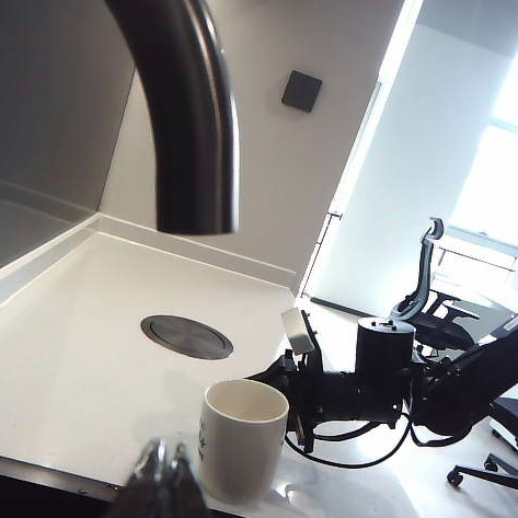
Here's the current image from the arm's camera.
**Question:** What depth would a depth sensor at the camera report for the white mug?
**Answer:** 52.3 cm

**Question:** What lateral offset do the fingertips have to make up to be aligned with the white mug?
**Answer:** Right by 3.6 cm

